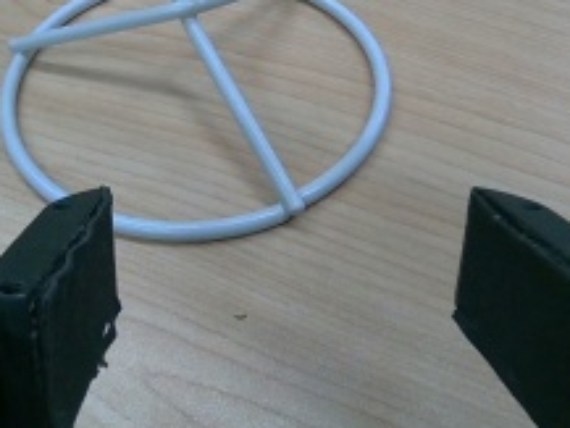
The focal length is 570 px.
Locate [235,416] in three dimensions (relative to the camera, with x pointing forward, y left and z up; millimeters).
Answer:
(136, 12, -48)

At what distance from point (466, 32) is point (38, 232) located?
193 mm

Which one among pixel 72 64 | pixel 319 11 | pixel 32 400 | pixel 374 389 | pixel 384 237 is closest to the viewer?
pixel 32 400

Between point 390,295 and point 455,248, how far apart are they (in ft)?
0.084

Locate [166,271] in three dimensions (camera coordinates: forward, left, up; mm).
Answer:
(157, 33, -16)

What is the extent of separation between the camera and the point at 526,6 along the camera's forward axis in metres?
0.235

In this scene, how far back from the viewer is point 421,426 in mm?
138

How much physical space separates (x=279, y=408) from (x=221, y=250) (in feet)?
0.151

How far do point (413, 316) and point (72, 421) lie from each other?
0.327 feet

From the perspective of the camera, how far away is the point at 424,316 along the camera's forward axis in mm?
154

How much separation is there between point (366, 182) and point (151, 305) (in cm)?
7.5

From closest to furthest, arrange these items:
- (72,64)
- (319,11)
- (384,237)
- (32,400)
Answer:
(32,400)
(384,237)
(72,64)
(319,11)

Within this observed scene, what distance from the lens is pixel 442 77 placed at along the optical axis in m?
0.208

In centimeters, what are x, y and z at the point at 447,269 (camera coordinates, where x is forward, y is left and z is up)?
(16.3, -4.5, -1.5)

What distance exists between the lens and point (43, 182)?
0.168 metres

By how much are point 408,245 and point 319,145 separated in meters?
0.044

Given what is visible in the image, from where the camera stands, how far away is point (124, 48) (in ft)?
0.693

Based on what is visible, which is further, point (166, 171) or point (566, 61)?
point (566, 61)

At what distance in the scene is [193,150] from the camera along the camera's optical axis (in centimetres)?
18.3

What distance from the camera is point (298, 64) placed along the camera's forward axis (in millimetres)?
210

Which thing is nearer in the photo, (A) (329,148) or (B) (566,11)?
(A) (329,148)

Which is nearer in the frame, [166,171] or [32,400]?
[32,400]

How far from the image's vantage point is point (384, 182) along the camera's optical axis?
17.9cm
